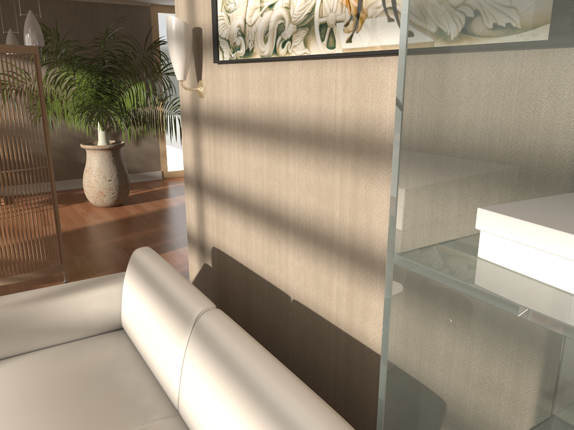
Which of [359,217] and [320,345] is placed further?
[320,345]

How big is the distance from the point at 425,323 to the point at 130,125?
5648 mm

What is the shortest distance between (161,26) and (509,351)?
7.12 m

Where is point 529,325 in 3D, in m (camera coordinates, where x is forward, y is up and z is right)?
(0.64, -0.14, 0.31)

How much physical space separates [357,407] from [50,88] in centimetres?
546

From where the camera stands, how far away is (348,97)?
145 centimetres

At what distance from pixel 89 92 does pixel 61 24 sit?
1499mm

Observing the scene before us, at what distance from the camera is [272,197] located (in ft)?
6.29

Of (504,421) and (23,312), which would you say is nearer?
(504,421)

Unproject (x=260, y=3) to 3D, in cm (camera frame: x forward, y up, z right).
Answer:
(176, 75, -9)

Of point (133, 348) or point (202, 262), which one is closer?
point (133, 348)

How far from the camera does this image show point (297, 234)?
5.89ft

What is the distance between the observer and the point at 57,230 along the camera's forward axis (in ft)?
11.5

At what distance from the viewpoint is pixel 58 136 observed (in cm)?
646

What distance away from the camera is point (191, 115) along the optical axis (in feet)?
8.14

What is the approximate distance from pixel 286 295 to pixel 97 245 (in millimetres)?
3023

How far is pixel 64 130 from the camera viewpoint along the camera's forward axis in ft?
21.3

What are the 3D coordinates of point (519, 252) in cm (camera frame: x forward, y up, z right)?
(42, -3, 20)

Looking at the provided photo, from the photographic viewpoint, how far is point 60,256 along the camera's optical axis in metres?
3.57

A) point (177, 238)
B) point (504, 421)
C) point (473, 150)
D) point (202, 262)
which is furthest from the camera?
point (177, 238)

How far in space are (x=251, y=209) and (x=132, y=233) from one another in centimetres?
304

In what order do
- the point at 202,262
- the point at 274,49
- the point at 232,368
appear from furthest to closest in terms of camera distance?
the point at 202,262 → the point at 274,49 → the point at 232,368

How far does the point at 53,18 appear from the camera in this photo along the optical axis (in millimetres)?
6132
